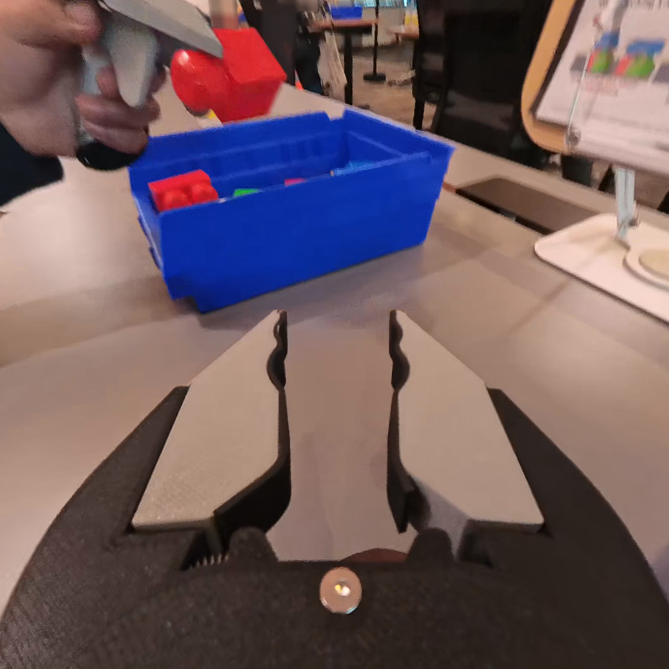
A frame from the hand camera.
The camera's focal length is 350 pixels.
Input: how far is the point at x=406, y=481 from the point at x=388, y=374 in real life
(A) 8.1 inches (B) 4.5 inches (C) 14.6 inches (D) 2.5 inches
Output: (A) 8.1 inches
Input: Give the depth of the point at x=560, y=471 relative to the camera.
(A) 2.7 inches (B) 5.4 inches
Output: (A) 2.7 inches
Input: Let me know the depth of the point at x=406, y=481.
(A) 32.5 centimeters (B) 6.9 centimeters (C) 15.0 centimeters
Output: (B) 6.9 centimeters
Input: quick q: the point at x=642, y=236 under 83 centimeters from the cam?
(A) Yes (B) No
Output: (A) Yes
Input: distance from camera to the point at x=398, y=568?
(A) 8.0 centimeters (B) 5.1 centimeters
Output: (B) 5.1 centimeters
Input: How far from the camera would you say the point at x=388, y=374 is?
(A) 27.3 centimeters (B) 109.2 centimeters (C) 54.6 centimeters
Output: (A) 27.3 centimeters
